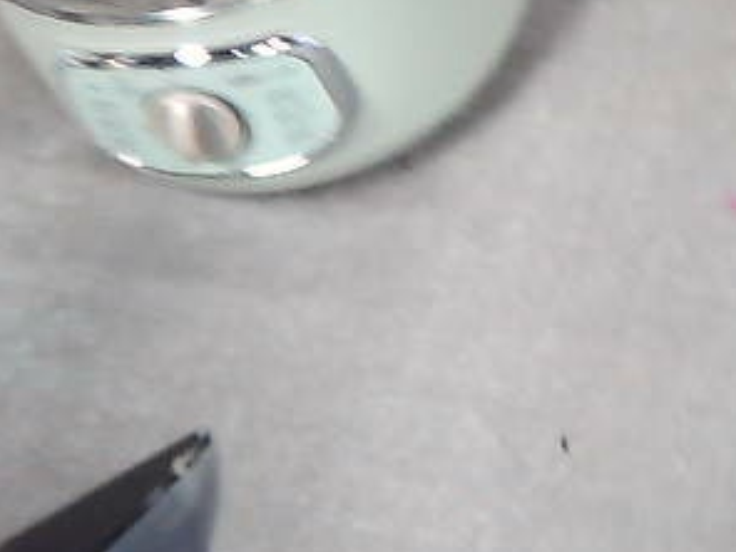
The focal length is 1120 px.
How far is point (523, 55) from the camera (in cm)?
55.8
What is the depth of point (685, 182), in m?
0.50
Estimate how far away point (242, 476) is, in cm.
46.5
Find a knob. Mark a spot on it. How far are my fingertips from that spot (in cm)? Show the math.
Where the fingertips would meet: at (521, 514), depth ≈ 12.3 cm
Knob: at (197, 125), depth ≈ 44.5 cm
Ahead = object depth − fingertip depth = 44.5 − 12.3 = 32.2 cm
Right of the fingertips ≈ -12.6 cm
Down from the fingertips ≈ -7.7 cm
Straight-line distance = √(ahead² + right² + down²) = √(32.2² + (-12.6)² + (-7.7)²) = 35.4 cm
